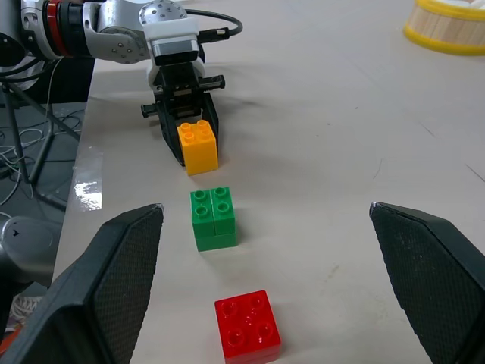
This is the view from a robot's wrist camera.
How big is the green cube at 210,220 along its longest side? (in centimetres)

5

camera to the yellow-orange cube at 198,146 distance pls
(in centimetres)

27

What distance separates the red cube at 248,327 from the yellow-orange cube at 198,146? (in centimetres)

16

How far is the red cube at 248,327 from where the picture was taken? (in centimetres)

16

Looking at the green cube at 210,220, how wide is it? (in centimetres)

3

